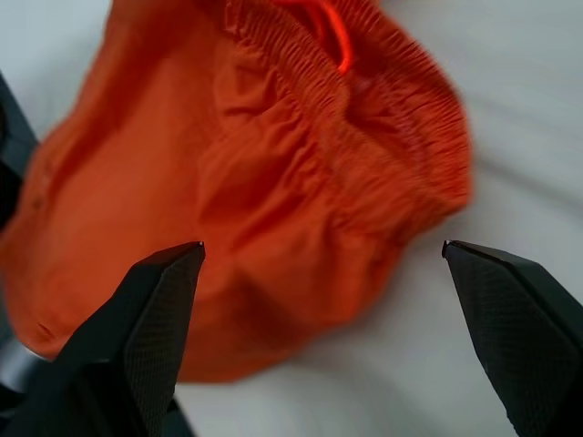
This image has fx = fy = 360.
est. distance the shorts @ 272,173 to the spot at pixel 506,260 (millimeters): 75
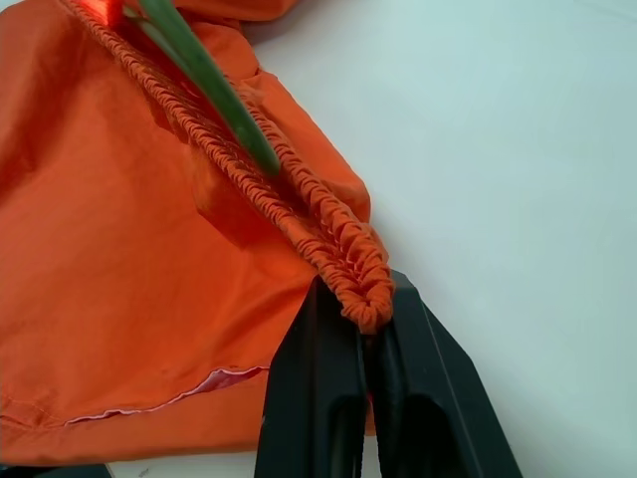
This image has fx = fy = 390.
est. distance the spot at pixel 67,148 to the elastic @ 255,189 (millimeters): 165
